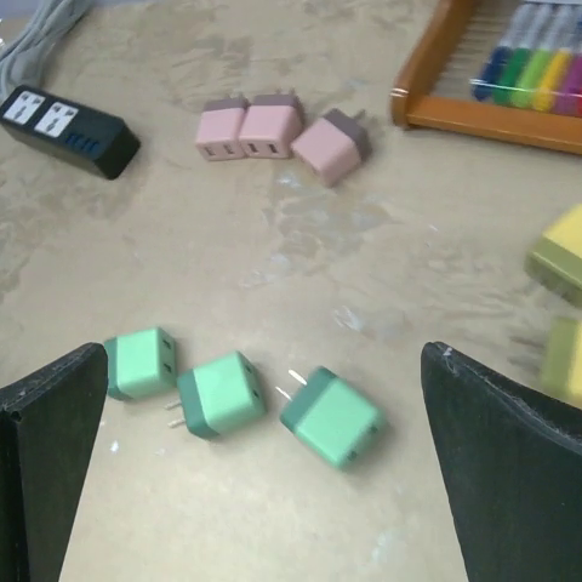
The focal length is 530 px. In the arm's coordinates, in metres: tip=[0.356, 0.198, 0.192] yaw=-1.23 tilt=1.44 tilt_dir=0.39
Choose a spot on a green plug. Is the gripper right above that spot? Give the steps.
Green plug: pixel (329, 415)
Going straight down, the gripper lands at: (382, 479)
Error right in the image ≈ -0.021 m
Error up in the image ≈ 0.030 m
Image right, in the arm's axes = (cos(yaw), sin(yaw)) = (cos(-1.23), sin(-1.23)) = (0.334, -0.942)
Image up, in the arm's axes = (-sin(yaw), cos(yaw)) = (0.942, 0.334)
Move = error right × image right + error up × image up = -0.021 × (0.334, -0.942) + 0.030 × (0.942, 0.334) = (0.021, 0.030) m
New position = tip + move = (0.356, 0.198) + (0.021, 0.030) = (0.377, 0.228) m
Length of the move = √(0.021² + 0.030²) = 0.037 m
Lined up (within 0.02 m)? 0.037 ≥ 0.02, so no
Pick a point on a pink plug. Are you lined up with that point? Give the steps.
Pink plug: pixel (332, 144)
Going straight down, the gripper lands at: (382, 479)
Error right in the image ≈ -0.005 m
Error up in the image ≈ 0.226 m
Image right, in the arm's axes = (cos(yaw), sin(yaw)) = (cos(-1.23), sin(-1.23)) = (0.334, -0.942)
Image up, in the arm's axes = (-sin(yaw), cos(yaw)) = (0.942, 0.334)
Move = error right × image right + error up × image up = -0.005 × (0.334, -0.942) + 0.226 × (0.942, 0.334) = (0.211, 0.080) m
New position = tip + move = (0.356, 0.198) + (0.211, 0.080) = (0.567, 0.278) m
Length of the move = √(0.211² + 0.080²) = 0.226 m
Lined up (within 0.02 m)? 0.226 ≥ 0.02, so no
